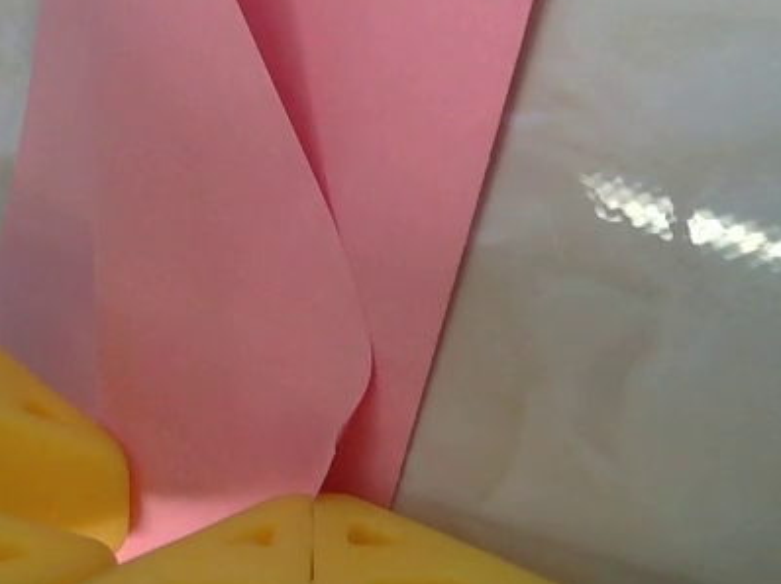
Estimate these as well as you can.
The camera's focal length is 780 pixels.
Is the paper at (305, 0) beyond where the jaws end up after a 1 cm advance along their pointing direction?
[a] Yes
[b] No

a

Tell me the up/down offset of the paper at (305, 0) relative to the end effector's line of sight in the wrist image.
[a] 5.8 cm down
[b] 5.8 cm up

b

